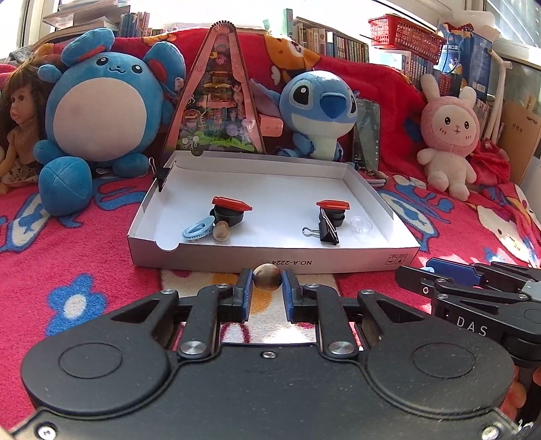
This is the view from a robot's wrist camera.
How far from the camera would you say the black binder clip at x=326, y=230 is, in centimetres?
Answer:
The black binder clip at x=326, y=230 sits about 28.4 centimetres away.
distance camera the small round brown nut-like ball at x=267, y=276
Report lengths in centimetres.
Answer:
Roughly 14.1 centimetres.
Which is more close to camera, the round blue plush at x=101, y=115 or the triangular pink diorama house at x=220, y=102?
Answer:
The round blue plush, it seems.
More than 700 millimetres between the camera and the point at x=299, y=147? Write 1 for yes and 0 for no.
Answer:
0
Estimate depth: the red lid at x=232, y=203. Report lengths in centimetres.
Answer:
It's roughly 27.5 centimetres from the lens.
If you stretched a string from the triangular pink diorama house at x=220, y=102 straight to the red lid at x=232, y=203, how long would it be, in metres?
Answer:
My estimate is 0.192 metres.
